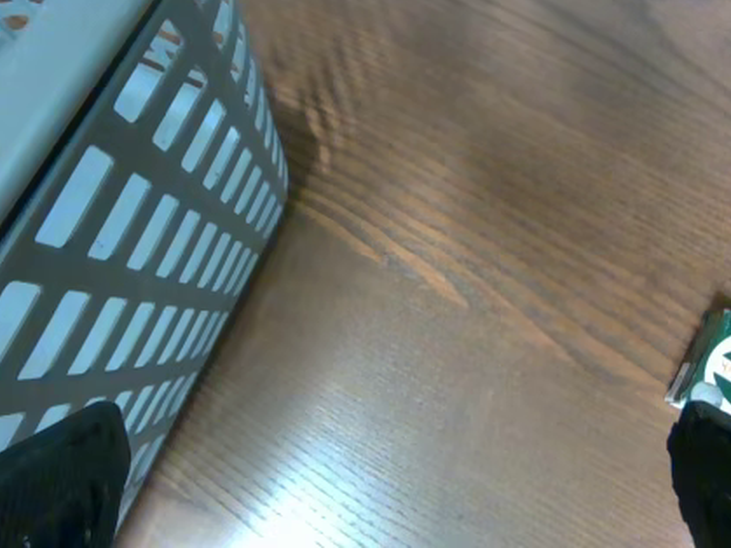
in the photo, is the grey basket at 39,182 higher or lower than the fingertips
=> In the photo, the grey basket at 39,182 appears higher than the fingertips.
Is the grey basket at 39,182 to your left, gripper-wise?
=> yes
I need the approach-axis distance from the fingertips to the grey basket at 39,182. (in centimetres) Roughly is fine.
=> The gripper's remaining advance to be level with the grey basket at 39,182 is 3 cm.
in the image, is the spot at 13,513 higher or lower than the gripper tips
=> The spot at 13,513 is lower in the image.
